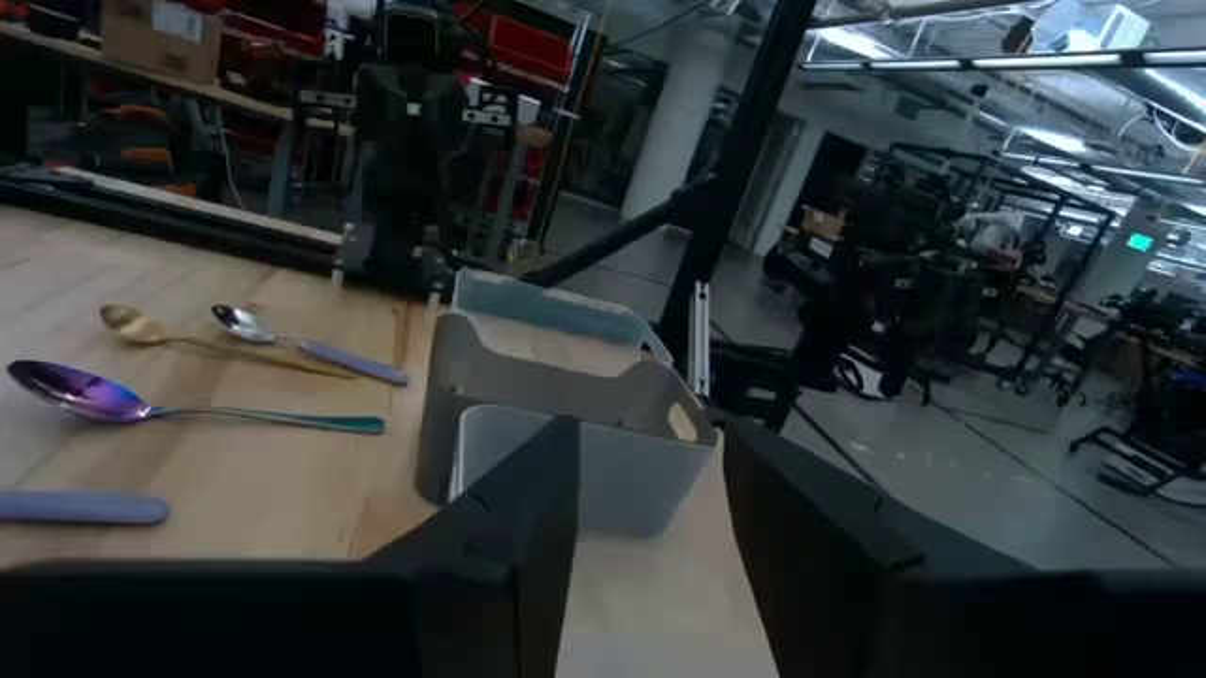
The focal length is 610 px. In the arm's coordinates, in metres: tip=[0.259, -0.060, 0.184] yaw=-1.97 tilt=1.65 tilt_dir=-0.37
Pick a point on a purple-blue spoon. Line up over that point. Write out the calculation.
Purple-blue spoon: at (72, 388)
Spot straight below the gripper: below the picture
Error right in the picture ≈ -0.280 m
Error up in the picture ≈ 0.229 m
Picture right, in the arm's axes = (cos(yaw), sin(yaw)) = (cos(-1.97), sin(-1.97)) = (-0.389, -0.921)
Picture up, in the arm's axes = (-sin(yaw), cos(yaw)) = (0.921, -0.389)
Move = error right * picture right + error up * picture up = -0.280 * (-0.389, -0.921) + 0.229 * (0.921, -0.389) = (0.320, 0.169) m
Goal = tip + move = (0.259, -0.060) + (0.320, 0.169) = (0.579, 0.109) m
Distance to move = sqrt(0.320^2 + 0.169^2) = 0.362 m
Lined up before the move (within 0.02 m)? 0.362 >= 0.02, so no
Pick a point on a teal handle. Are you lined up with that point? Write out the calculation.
Teal handle: at (353, 424)
Spot straight below the gripper: below the picture
Error right in the picture ≈ -0.143 m
Error up in the picture ≈ 0.309 m
Picture right, in the arm's axes = (cos(yaw), sin(yaw)) = (cos(-1.97), sin(-1.97)) = (-0.389, -0.921)
Picture up, in the arm's axes = (-sin(yaw), cos(yaw)) = (0.921, -0.389)
Move = error right * picture right + error up * picture up = -0.143 * (-0.389, -0.921) + 0.309 * (0.921, -0.389) = (0.340, 0.012) m
Goal = tip + move = (0.259, -0.060) + (0.340, 0.012) = (0.599, -0.048) m
Distance to move = sqrt(0.340^2 + 0.012^2) = 0.340 m
Lined up (within 0.02 m)? 0.340 >= 0.02, so no
